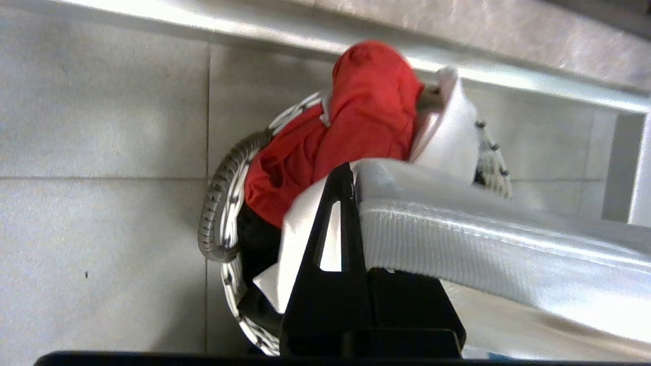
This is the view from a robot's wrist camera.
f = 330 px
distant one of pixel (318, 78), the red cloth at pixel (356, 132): pixel (318, 78)
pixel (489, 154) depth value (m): 0.491
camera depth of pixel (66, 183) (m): 0.524
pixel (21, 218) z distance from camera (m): 0.504
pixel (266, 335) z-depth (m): 0.353
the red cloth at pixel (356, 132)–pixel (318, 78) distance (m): 0.402
